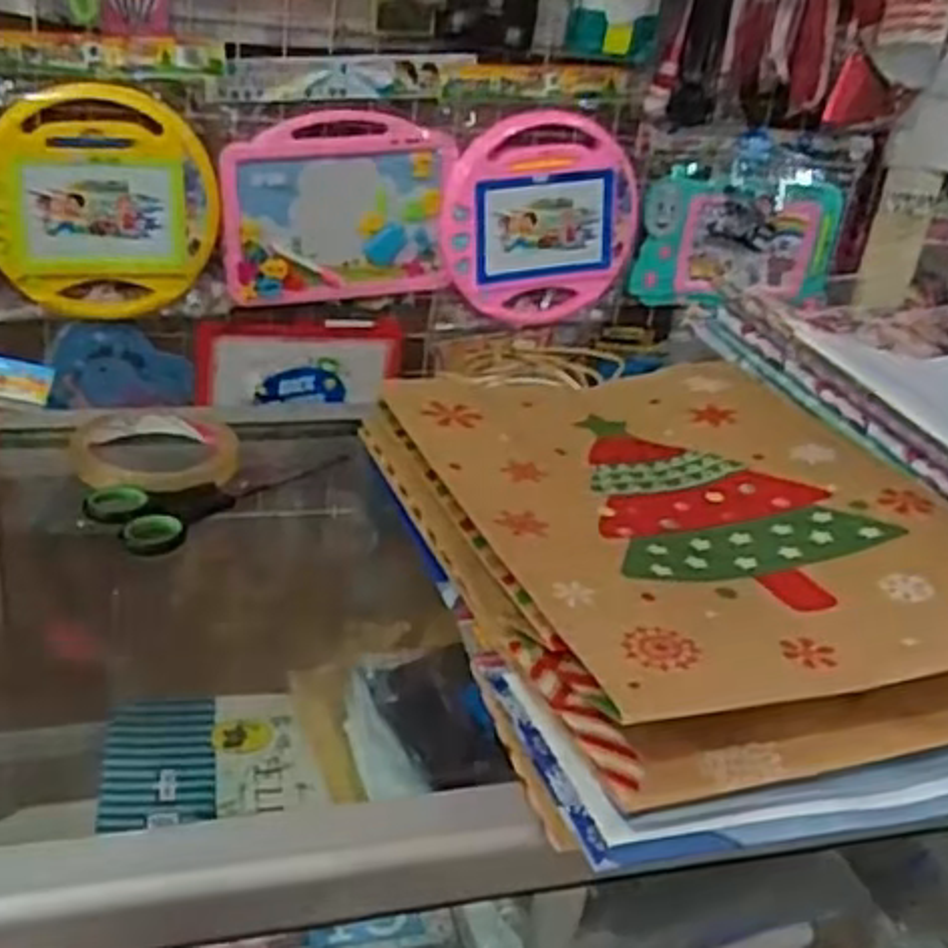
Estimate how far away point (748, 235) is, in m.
1.534
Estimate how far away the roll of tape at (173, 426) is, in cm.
65.8
